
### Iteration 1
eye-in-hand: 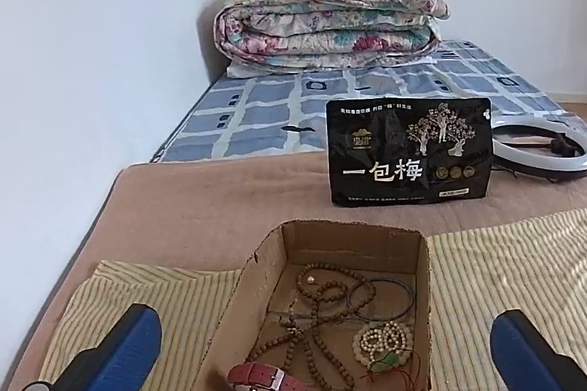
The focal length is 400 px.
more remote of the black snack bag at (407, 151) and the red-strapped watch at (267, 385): the black snack bag
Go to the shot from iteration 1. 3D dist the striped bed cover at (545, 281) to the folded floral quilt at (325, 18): 102.3 centimeters

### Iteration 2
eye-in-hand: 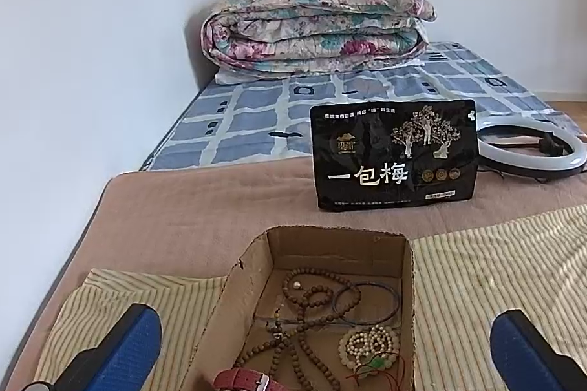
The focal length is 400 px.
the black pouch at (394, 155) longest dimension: 23.7 centimeters
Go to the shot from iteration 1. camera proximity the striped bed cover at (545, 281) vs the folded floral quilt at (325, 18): the striped bed cover
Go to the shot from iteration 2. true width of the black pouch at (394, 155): 15.1 centimeters
